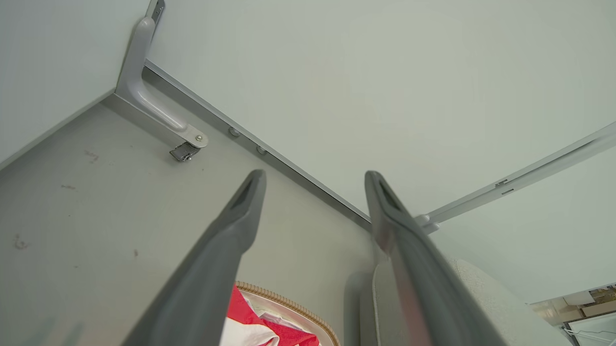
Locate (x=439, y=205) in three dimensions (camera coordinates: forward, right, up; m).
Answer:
(0.816, 0.441, -0.109)

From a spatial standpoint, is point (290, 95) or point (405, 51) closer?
point (405, 51)

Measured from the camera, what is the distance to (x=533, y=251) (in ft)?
3.080

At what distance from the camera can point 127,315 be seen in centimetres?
39.2

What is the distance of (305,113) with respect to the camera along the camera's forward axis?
2.062 ft

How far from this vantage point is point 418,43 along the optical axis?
0.484m

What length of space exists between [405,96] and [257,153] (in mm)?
466

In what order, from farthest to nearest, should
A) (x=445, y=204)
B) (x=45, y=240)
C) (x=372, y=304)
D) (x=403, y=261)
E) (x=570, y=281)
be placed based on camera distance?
(x=570, y=281) > (x=445, y=204) > (x=372, y=304) > (x=45, y=240) > (x=403, y=261)

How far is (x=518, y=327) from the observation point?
1.724 ft

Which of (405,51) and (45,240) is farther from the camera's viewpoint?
(405,51)

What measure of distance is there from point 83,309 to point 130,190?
0.216m

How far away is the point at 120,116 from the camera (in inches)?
21.39

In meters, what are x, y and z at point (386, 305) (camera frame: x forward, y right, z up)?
(0.597, 0.192, -0.322)

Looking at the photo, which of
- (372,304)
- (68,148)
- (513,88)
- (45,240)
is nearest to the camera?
(45,240)

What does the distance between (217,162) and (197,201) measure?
5.23 inches

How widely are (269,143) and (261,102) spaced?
13.0cm

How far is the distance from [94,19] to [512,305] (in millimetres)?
978

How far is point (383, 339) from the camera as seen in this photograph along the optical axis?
1.834 feet

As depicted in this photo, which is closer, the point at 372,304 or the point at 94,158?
the point at 94,158

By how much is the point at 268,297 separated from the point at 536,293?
1.480 metres

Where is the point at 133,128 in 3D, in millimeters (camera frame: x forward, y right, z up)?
(553, -400, 104)

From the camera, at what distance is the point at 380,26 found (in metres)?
0.471

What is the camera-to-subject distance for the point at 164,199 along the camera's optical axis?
0.523 meters
